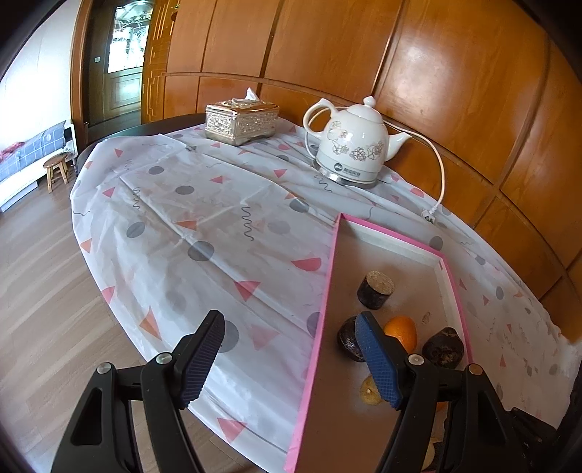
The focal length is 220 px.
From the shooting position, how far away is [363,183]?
437mm

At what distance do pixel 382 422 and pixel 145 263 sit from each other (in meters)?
0.276

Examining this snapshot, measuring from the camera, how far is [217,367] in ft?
0.515

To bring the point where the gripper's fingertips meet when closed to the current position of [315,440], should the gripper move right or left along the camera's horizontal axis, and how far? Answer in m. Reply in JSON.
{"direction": "right", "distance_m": 0.020}

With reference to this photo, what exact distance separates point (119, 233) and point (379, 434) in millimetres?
353

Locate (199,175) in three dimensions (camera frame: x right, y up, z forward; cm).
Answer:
(-15.6, 13.6, 35.0)

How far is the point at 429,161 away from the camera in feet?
1.410

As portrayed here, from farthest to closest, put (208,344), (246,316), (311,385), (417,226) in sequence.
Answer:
1. (417,226)
2. (246,316)
3. (311,385)
4. (208,344)

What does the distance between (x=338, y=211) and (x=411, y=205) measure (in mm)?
228

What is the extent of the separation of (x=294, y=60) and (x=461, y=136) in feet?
1.630

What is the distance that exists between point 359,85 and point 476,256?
48.8cm

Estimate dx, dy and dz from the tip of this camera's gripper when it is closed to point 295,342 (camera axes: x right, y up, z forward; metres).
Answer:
(0.006, -0.042, 0.053)

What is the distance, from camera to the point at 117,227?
0.746 feet

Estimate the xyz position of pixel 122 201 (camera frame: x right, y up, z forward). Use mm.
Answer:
(-248, 78, 260)

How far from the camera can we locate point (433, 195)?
0.466m

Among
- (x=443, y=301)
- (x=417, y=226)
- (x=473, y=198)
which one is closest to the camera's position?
(x=443, y=301)

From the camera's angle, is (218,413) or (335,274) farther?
(335,274)

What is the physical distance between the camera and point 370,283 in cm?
21.4

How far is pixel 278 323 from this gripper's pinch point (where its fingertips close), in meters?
0.069

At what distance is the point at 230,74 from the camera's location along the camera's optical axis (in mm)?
609

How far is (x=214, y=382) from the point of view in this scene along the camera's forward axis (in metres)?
0.152

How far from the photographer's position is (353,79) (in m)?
0.428

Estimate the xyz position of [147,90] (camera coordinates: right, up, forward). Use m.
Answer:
(-1.409, 1.628, 1.435)

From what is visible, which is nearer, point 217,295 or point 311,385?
point 311,385

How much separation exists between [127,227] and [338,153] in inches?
15.11

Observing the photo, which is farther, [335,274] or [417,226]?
[417,226]

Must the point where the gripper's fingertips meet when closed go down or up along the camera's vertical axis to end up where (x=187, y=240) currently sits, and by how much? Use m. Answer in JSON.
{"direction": "up", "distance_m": 0.050}
